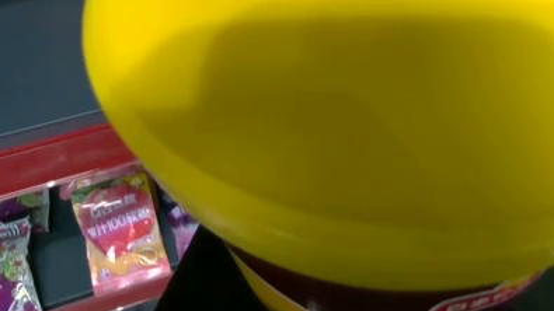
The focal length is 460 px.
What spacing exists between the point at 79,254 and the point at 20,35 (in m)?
0.428

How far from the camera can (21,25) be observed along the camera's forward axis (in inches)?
15.26

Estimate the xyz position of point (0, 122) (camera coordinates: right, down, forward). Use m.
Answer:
(-0.191, -0.023, 0.340)

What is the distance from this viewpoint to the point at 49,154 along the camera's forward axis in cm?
33.4

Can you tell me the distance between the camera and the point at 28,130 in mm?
333

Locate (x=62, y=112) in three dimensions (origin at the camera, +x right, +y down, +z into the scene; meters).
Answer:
(-0.149, -0.031, 0.339)

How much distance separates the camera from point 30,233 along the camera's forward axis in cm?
70.9

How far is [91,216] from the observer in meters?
0.712

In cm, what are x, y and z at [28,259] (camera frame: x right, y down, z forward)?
(-36.0, 15.3, 71.5)

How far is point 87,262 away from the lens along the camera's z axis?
71.5 centimetres

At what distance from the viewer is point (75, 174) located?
1.159 feet

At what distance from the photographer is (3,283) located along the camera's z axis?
684mm

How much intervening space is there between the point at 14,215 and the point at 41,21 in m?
0.454

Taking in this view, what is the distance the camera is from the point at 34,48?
37.3cm
